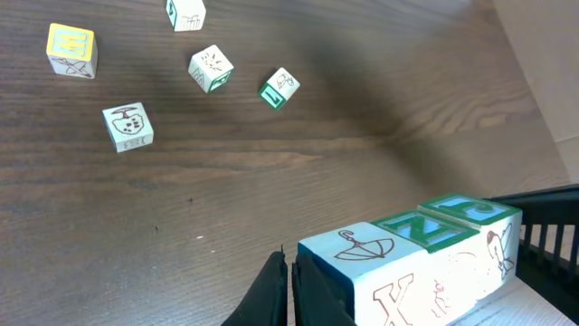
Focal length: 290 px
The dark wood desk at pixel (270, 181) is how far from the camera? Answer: Around 31.8 cm.
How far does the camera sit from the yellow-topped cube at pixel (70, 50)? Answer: Around 23.5 cm.
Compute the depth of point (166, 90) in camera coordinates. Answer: Around 29.2 cm.
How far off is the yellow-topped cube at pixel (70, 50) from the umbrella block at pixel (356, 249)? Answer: Around 27.3 cm.
